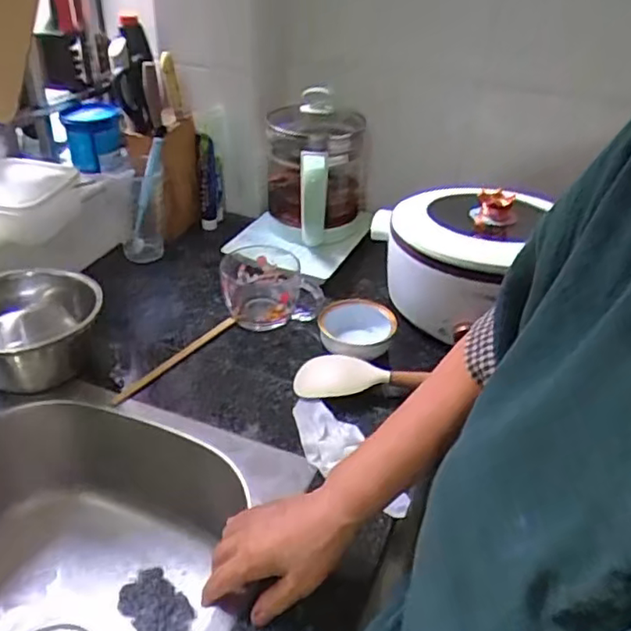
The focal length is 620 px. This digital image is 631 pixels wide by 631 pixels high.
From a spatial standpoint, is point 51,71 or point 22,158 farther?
point 51,71

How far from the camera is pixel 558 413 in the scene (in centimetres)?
27.8

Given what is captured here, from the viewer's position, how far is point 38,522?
73.2 cm

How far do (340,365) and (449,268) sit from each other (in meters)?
0.174

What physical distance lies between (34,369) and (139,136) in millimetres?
425

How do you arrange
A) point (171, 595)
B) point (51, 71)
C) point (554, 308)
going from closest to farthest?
point (554, 308)
point (171, 595)
point (51, 71)

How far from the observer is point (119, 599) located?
0.691m

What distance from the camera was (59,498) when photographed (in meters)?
0.756

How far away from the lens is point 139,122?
3.064 feet

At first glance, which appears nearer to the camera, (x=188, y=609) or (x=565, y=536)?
(x=565, y=536)

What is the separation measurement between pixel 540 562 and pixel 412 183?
975 mm

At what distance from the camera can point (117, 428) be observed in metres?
0.778

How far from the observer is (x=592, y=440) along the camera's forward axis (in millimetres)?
256

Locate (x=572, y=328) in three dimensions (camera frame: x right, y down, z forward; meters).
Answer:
(0.122, 0.006, 0.295)

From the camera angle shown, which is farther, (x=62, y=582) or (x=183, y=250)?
(x=183, y=250)

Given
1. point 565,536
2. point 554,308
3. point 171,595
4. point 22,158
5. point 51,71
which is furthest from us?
point 51,71

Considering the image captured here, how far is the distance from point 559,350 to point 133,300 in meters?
0.710

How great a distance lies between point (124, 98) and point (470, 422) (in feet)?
2.409

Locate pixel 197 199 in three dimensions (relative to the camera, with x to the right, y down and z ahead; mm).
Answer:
(-198, -194, 1037)

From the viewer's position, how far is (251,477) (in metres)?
0.640

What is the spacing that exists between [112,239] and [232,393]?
1.209 ft

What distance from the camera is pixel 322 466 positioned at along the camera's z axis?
646mm

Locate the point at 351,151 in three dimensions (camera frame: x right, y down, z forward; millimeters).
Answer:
(55, -252, 954)
